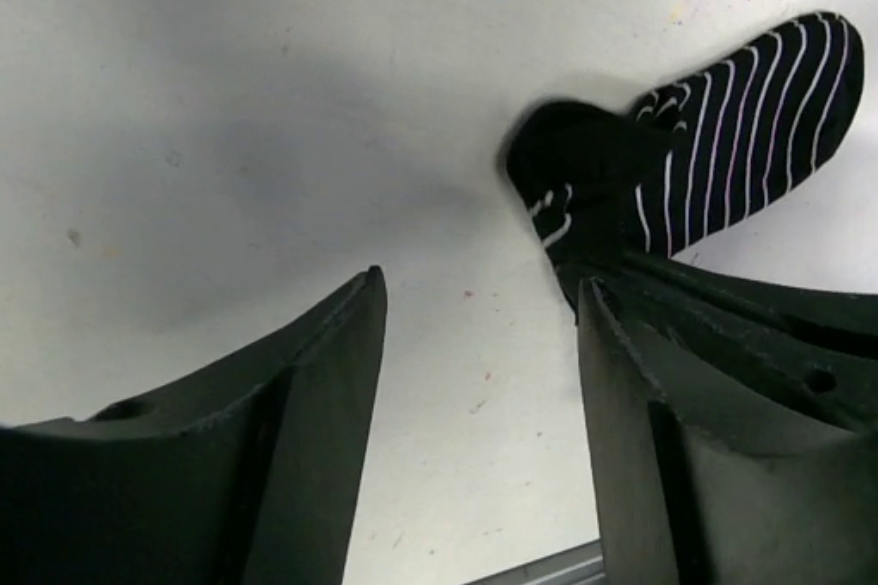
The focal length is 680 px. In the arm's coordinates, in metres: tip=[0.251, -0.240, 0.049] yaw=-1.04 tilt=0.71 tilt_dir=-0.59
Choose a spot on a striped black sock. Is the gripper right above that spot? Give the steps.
Striped black sock: at (718, 143)
Going straight down, the gripper lands at: (391, 207)
Gap right in the image: about 0.118 m
Gap up in the image: about -0.014 m, ignoring height (the point only appears above the landing spot because of the viewpoint)
Image right, in the arm's axes = (cos(yaw), sin(yaw)) = (cos(-1.04), sin(-1.04)) = (0.506, -0.862)
Image up, in the arm's axes = (-sin(yaw), cos(yaw)) = (0.862, 0.506)
Move = gap right * image right + gap up * image up = 0.118 * (0.506, -0.862) + (-0.014) * (0.862, 0.506) = (0.048, -0.109) m
Goal = tip + move = (0.251, -0.240) + (0.048, -0.109) = (0.299, -0.349) m
Distance to move = sqrt(0.048^2 + (-0.109)^2) = 0.119 m
Lined up (within 0.02 m)? 0.119 >= 0.02, so no
